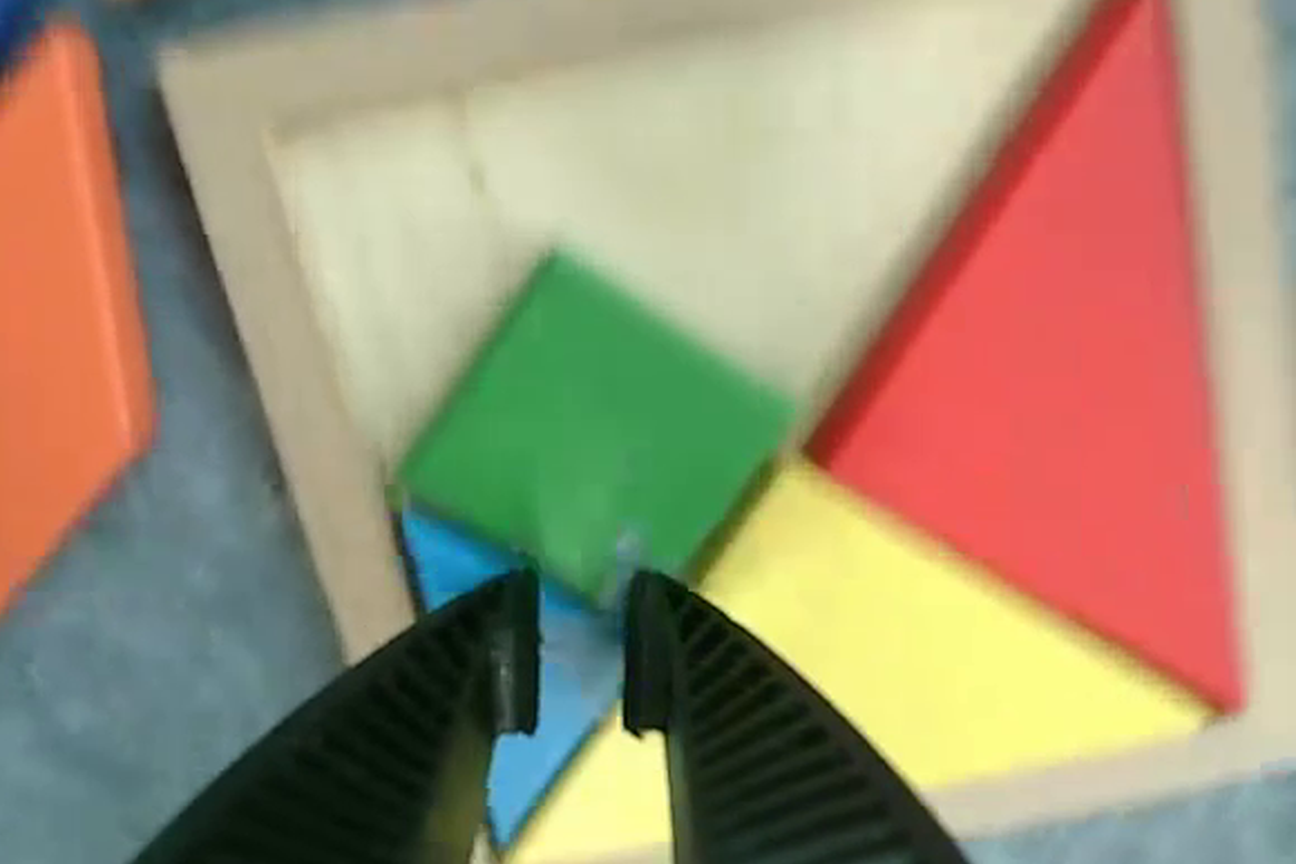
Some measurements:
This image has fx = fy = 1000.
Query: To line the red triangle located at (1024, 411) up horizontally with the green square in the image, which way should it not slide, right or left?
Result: Right.
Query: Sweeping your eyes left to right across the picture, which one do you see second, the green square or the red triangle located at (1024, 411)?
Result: The red triangle.
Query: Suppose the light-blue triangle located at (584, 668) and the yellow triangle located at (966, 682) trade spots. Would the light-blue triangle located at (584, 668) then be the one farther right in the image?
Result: Yes.
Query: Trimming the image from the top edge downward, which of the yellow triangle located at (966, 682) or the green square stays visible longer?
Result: The yellow triangle.
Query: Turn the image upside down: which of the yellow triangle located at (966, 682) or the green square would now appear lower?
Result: The green square.
